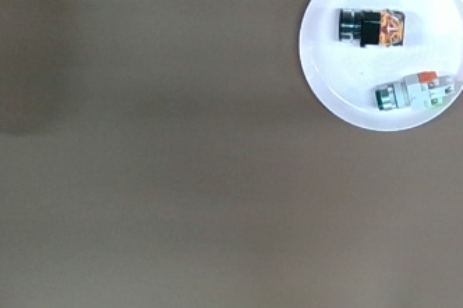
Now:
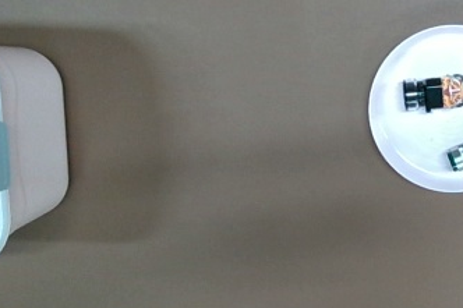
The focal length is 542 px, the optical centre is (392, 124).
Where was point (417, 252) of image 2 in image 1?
[331, 182]
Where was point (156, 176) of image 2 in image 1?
[57, 69]
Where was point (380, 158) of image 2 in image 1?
[305, 84]
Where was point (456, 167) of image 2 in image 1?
[382, 107]
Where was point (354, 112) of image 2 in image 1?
[284, 33]
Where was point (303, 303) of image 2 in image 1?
[210, 216]
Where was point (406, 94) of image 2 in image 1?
[342, 24]
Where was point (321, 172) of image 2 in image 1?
[241, 90]
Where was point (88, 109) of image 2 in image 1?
out of view
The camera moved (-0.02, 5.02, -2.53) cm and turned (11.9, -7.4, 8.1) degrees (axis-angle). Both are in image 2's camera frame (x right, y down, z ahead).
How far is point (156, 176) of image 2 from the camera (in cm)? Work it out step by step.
Match in image 1: (57, 69)
Lens distortion: small
With the camera's turn undone = (57, 69) rotated by (-11.9, 7.4, -8.1) degrees = (148, 222)
Disparity in y = 222 − 176 = 46 px
Pixels from centre = 222 − 124 = 98 px
Depth = (focal length × move down − pixels from centre × move ahead) ÷ disparity = (542 × 5.02 − 98 × (-2.53)) ÷ 46 = (2720.84 − (-247.94)) ÷ 46 = 2968.78 ÷ 46 = 64.5 cm
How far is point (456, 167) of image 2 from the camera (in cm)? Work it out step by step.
Match in image 1: (382, 107)
Lens distortion: small
With the camera's turn undone = (382, 107) rotated by (-11.9, 7.4, -8.1) degrees = (458, 217)
Disparity in y = 217 − 167 = 50 px
Pixels from centre = 217 − 124 = 93 px
Depth = (focal length × move down − pixels from centre × move ahead) ÷ disparity = (542 × 5.02 − 93 × (-2.53)) ÷ 50 = (2720.84 − (-235.29)) ÷ 50 = 2956.13 ÷ 50 = 59.1 cm
